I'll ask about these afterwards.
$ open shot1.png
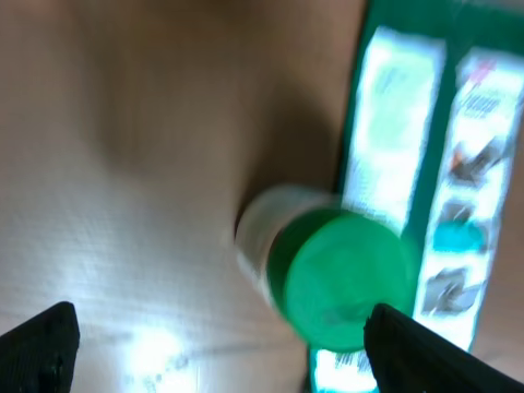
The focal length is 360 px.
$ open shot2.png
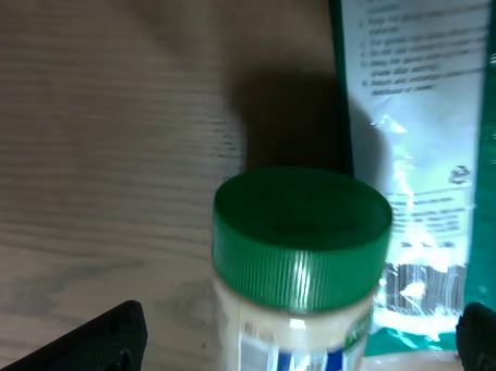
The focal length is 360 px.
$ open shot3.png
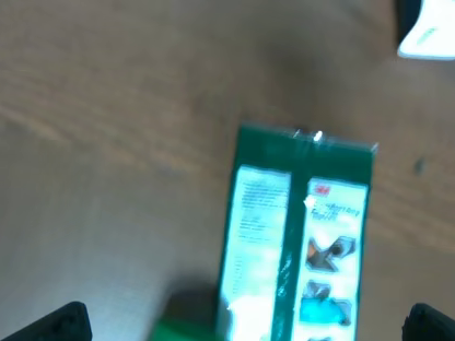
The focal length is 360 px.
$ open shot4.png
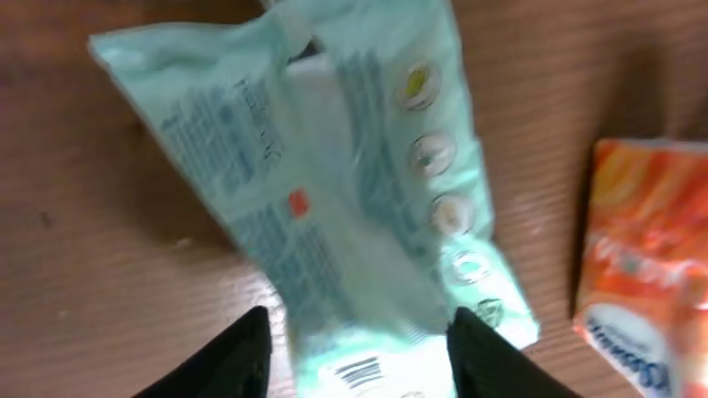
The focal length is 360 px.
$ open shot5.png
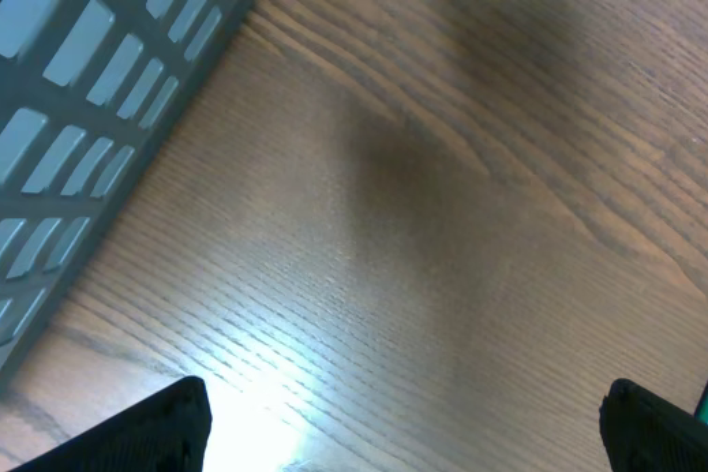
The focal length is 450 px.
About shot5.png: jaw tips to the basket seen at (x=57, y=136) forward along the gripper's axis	2.8in.
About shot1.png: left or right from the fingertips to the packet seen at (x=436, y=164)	Right.
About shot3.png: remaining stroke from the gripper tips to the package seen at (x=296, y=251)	8.2in.
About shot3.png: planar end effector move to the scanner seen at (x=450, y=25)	Right 7.9in and up 2.8in.
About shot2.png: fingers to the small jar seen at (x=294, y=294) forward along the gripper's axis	0.5in.
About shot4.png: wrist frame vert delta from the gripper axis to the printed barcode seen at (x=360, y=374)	Down 0.6in.
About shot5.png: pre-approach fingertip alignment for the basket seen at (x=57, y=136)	Left 4.3in and up 1.6in.
